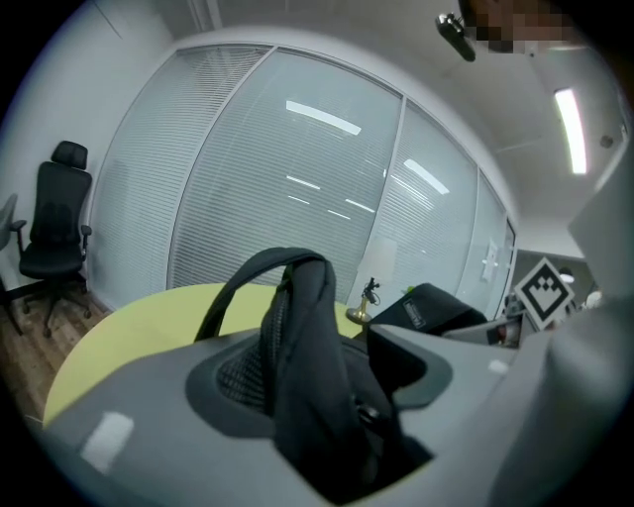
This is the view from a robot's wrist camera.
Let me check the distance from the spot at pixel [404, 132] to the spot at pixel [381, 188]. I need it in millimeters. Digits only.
549
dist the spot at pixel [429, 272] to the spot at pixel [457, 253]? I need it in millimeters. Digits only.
414
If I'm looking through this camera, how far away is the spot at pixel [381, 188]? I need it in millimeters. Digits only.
842
